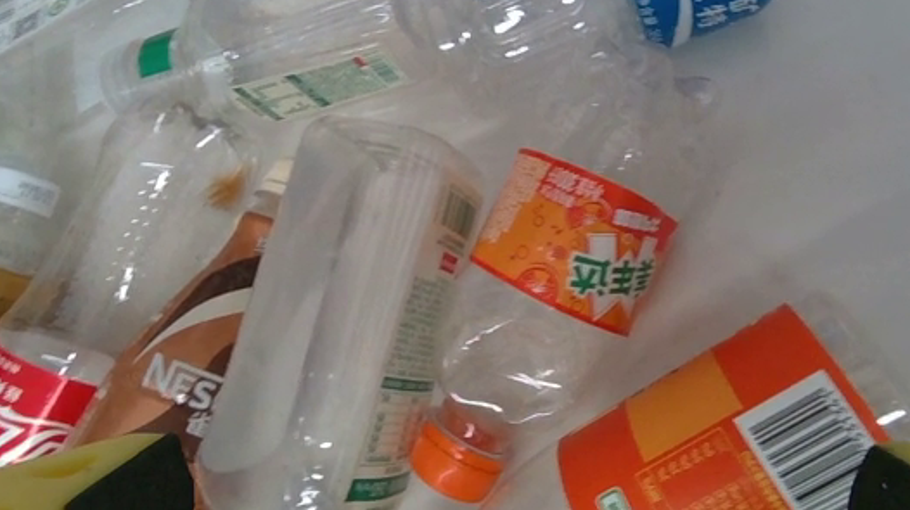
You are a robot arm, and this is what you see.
Please report the distance between the lens and the orange-capped bottle at (566, 256).
Answer: 7.9 inches.
Please report the distance between the lens and the brown coffee bottle at (187, 369).
Answer: 9.2 inches.
Please report the distance between the lens and the orange-labelled bottle at (722, 491).
Answer: 6.3 inches.
Please report the distance between the lens and the red cola bottle at (12, 405).
Answer: 9.6 inches.
longest dimension the orange-capped bottle at (566, 256)
Answer: 6.1 inches.
How wide is the orange-capped bottle at (566, 256), for grasping purposes?
Answer: 2.2 inches.
Give the 3D distance separating the orange-capped bottle at (566, 256) and the orange-labelled bottle at (722, 491).
Answer: 3.0 inches.
